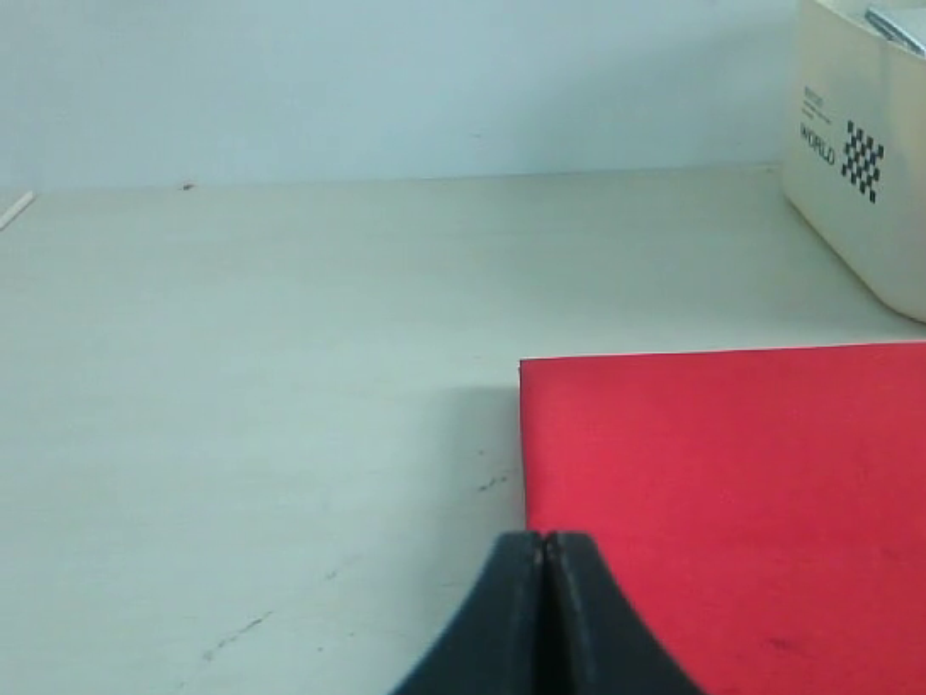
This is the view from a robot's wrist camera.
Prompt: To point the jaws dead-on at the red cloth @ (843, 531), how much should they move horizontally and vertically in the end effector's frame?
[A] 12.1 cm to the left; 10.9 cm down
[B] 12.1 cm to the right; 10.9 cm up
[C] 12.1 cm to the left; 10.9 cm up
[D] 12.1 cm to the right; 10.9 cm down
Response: [D] 12.1 cm to the right; 10.9 cm down

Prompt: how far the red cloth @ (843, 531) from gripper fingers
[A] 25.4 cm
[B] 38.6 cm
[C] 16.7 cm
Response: [A] 25.4 cm

